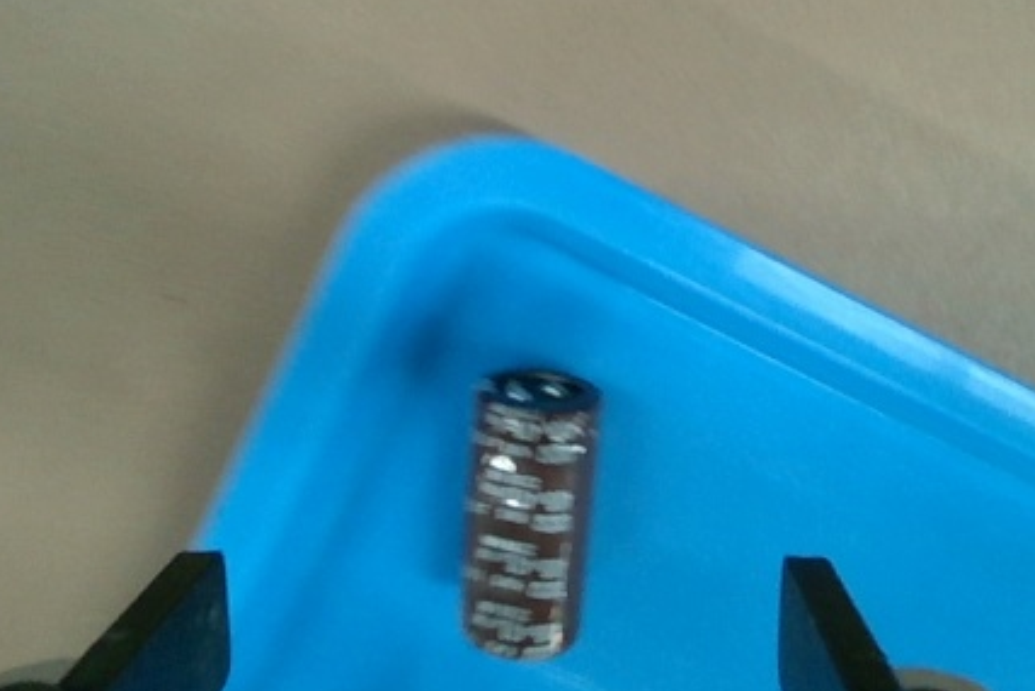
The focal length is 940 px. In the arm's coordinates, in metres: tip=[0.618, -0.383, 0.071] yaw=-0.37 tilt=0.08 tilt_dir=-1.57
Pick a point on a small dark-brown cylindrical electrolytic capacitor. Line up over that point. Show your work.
Small dark-brown cylindrical electrolytic capacitor: pixel (536, 418)
Where the gripper would land: (509, 504)
Gap right in the picture: about 0.006 m
Gap up in the picture: about 0.021 m
Picture right, in the arm's axes = (cos(yaw), sin(yaw)) = (cos(-0.37), sin(-0.37)) = (0.932, -0.362)
Picture up, in the arm's axes = (-sin(yaw), cos(yaw)) = (0.362, 0.932)
Move = gap right * picture right + gap up * picture up = 0.006 * (0.932, -0.362) + 0.021 * (0.362, 0.932) = (0.013, 0.017) m
Target = tip + move = (0.618, -0.383) + (0.013, 0.017) = (0.631, -0.366) m
Distance to move = sqrt(0.013^2 + 0.017^2) = 0.021 m
Lined up before moving (within 0.02 m)? 0.021 >= 0.02, so no
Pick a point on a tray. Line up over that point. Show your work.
Tray: pixel (1021, 551)
Where the gripper would land: (509, 504)
Gap right in the picture: about 0.128 m
Gap up in the picture: about -0.029 m
Picture right, in the arm's axes = (cos(yaw), sin(yaw)) = (cos(-0.37), sin(-0.37)) = (0.932, -0.362)
Picture up, in the arm's axes = (-sin(yaw), cos(yaw)) = (0.362, 0.932)
Move = gap right * picture right + gap up * picture up = 0.128 * (0.932, -0.362) + (-0.029) * (0.362, 0.932) = (0.109, -0.073) m
Target = tip + move = (0.618, -0.383) + (0.109, -0.073) = (0.727, -0.456) m
Distance to move = sqrt(0.109^2 + (-0.073)^2) = 0.131 m
Lined up before moving (within 0.02 m)? 0.131 >= 0.02, so no
